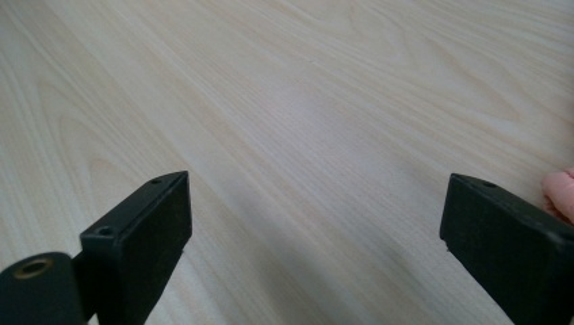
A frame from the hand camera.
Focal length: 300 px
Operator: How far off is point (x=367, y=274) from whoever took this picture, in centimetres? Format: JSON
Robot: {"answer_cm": 12.0}
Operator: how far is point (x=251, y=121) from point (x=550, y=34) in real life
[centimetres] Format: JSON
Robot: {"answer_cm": 17.6}
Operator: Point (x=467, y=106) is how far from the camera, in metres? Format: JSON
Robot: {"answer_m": 0.151}
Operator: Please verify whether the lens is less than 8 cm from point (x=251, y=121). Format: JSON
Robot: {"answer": false}
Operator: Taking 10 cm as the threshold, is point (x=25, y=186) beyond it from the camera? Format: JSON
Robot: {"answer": true}
